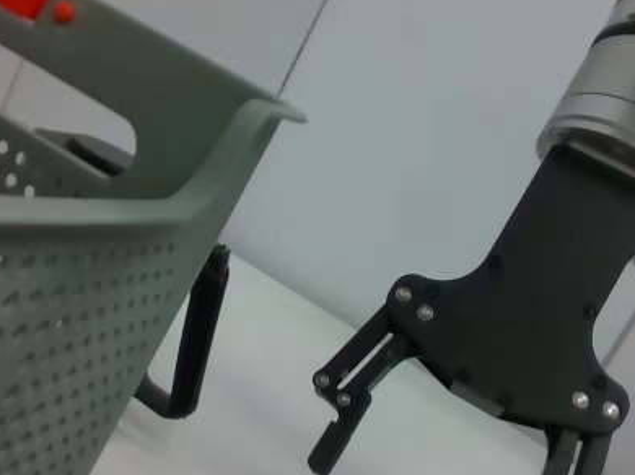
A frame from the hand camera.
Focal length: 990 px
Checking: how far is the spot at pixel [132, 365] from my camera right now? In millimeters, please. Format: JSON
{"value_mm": 339}
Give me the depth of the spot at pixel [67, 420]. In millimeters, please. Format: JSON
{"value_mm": 307}
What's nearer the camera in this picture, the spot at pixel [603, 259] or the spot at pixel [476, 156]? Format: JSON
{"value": "spot at pixel [603, 259]"}
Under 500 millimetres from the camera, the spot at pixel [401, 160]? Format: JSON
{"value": false}
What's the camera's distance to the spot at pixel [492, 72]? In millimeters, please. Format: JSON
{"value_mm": 890}
